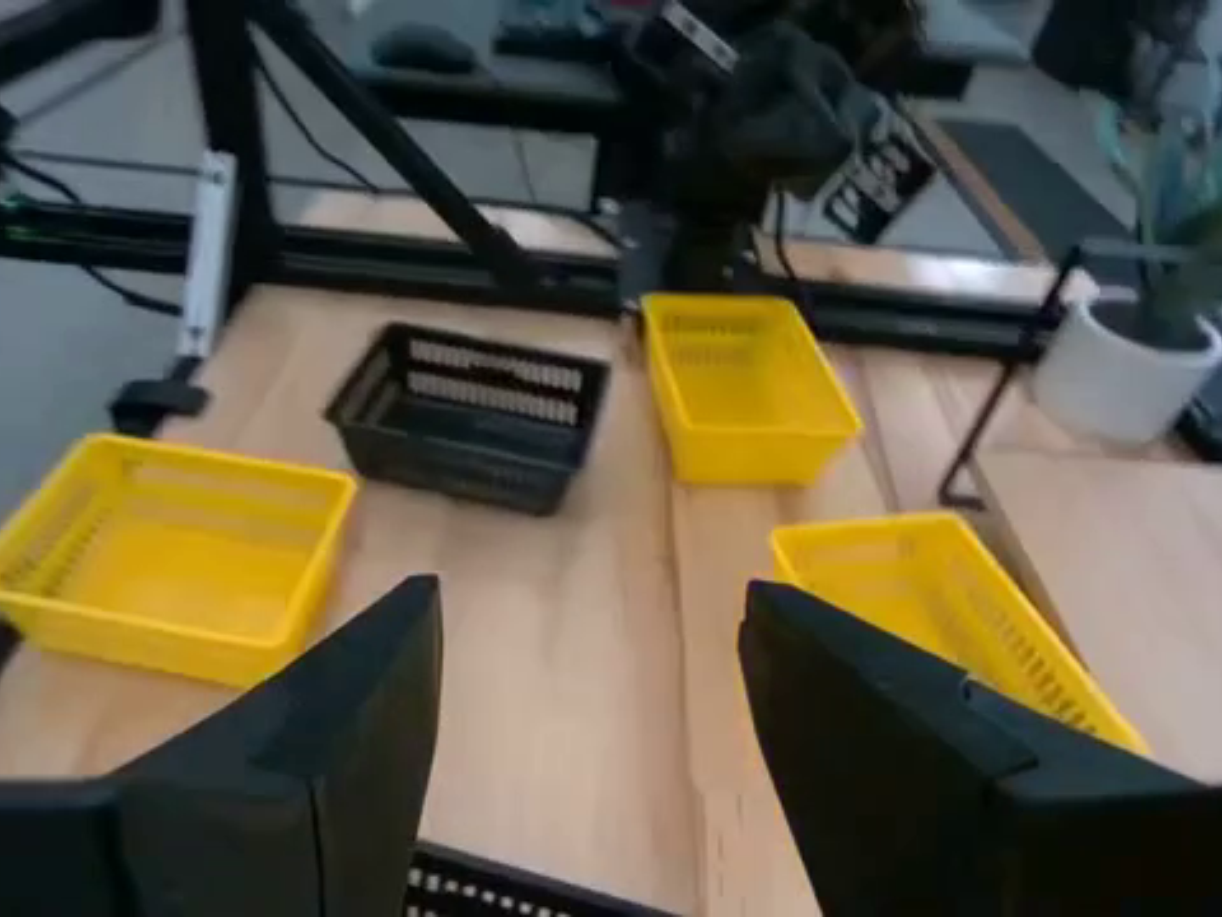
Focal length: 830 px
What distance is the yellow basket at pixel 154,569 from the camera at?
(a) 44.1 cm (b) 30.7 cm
(a)

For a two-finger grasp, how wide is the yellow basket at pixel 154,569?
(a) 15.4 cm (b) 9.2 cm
(a)

